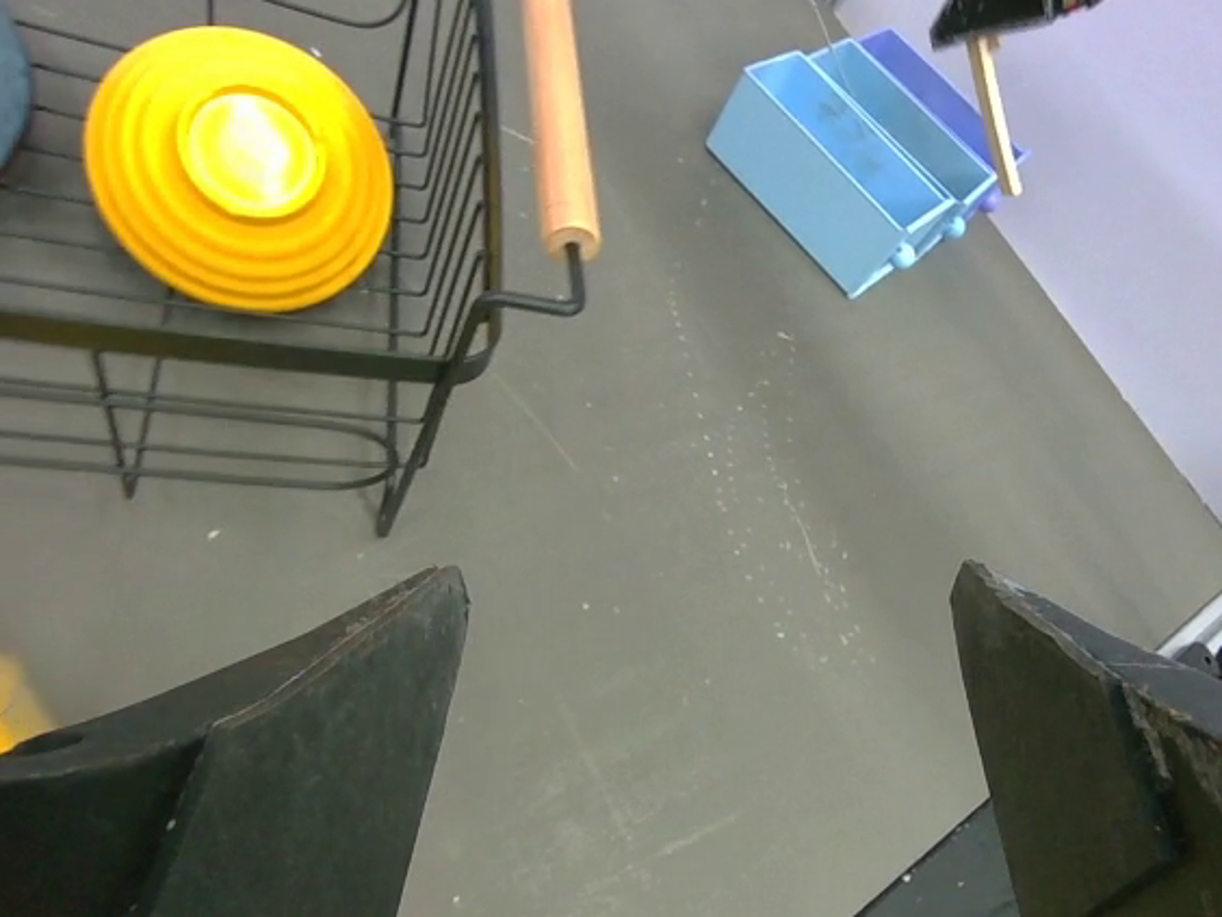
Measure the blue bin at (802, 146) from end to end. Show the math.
Real size ≈ 18.0 cm
Edges: (741, 77), (915, 259)
Size in pixels = √((915 - 741)² + (259 - 77)²) = 252 px
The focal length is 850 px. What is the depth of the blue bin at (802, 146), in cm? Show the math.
Distance from the camera = focal length × real size / size in pixels = 850 × 18.0 / 252 = 60.7 cm
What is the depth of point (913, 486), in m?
0.568
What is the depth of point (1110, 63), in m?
0.743
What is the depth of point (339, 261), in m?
0.397
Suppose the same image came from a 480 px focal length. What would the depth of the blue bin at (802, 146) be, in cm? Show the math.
Distance from the camera = focal length × real size / size in pixels = 480 × 18.0 / 252 = 34.3 cm
